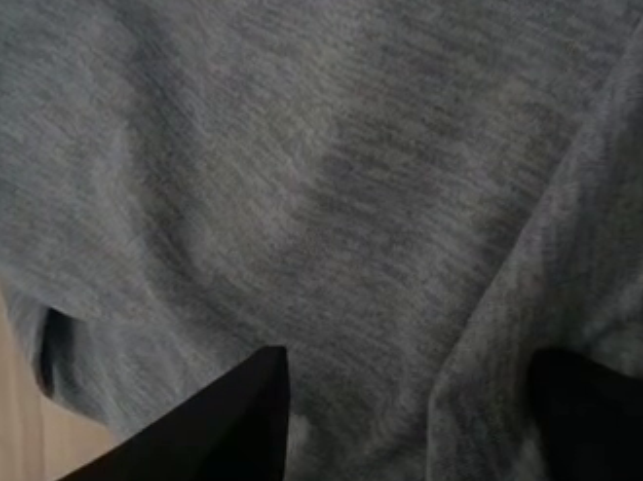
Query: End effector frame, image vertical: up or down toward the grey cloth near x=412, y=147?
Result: The gripper should go up.
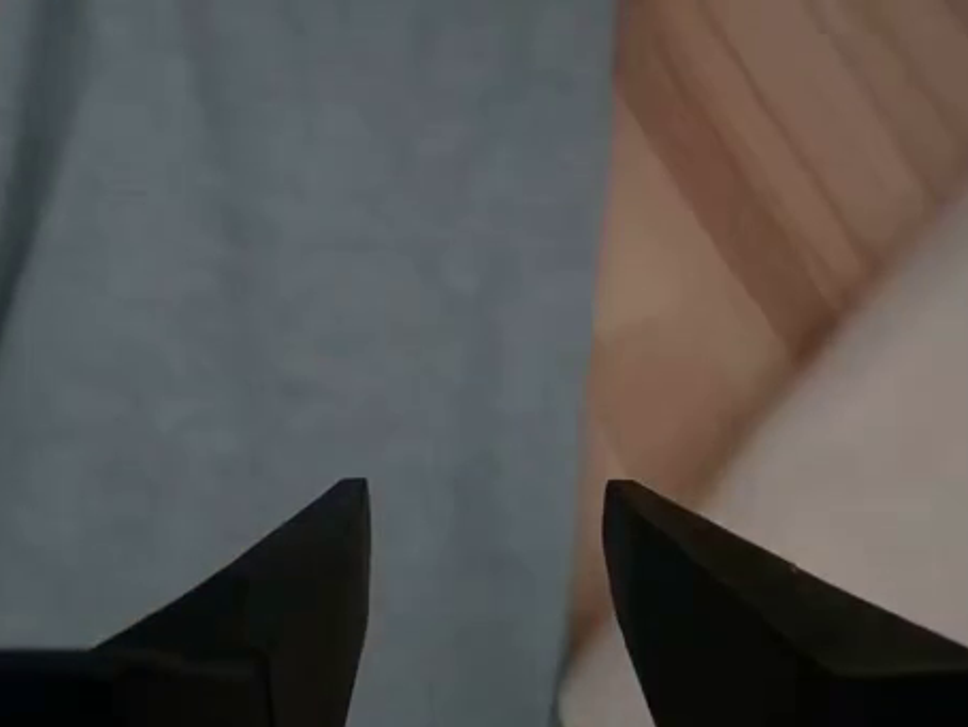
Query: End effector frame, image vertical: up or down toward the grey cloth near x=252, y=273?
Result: The gripper should go up.
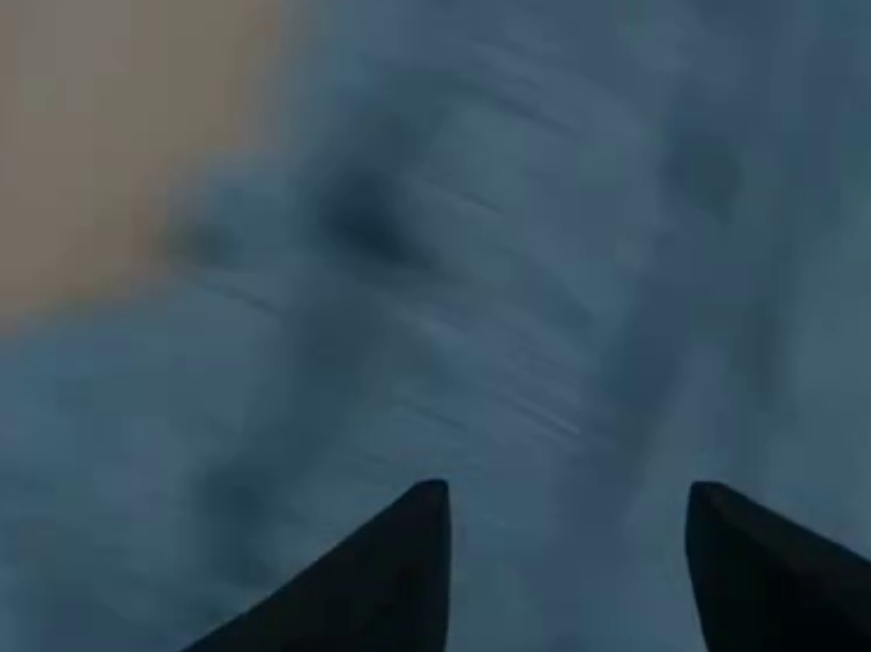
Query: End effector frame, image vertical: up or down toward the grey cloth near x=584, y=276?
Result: The gripper should go up.
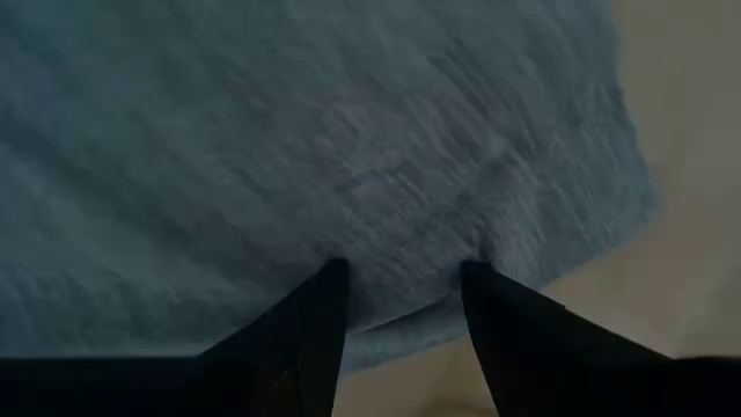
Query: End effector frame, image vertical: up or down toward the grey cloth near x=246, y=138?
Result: The gripper should go up.
